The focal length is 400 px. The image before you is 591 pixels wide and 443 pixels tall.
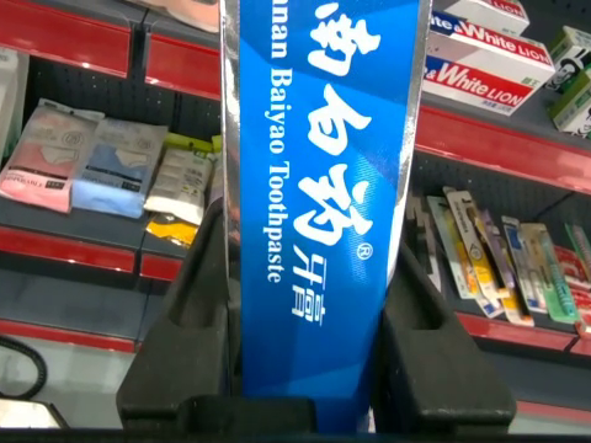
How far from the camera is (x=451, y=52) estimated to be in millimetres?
358

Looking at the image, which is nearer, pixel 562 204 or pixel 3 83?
pixel 3 83

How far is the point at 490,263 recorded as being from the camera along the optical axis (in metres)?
0.862

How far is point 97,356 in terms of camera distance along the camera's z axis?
3.265 ft

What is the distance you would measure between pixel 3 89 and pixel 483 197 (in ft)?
3.180

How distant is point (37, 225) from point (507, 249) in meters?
0.932

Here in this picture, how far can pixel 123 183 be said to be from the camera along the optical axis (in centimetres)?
66.5

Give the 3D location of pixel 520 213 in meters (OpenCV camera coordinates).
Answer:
(0.521, -0.018, 1.001)

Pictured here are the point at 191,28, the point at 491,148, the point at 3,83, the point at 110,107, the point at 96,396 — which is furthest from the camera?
the point at 96,396

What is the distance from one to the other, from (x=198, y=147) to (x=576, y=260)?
87.2 centimetres

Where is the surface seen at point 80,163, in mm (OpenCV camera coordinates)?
(-373, -101, 662)

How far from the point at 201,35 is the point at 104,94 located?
0.512m

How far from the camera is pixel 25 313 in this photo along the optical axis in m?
0.891

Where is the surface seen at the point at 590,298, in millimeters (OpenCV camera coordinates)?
(617, 163, 915)

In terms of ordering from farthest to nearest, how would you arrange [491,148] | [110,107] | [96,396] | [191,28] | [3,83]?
[96,396] → [110,107] → [3,83] → [491,148] → [191,28]

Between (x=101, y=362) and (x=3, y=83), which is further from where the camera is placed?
(x=101, y=362)

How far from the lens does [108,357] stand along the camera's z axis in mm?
1001

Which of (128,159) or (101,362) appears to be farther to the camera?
(101,362)

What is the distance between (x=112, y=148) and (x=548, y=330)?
0.910m

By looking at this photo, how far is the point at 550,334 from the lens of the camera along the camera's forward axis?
853 mm

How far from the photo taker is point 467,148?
1.336 feet

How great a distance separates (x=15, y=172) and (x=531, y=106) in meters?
0.726

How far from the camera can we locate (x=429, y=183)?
92.2 centimetres
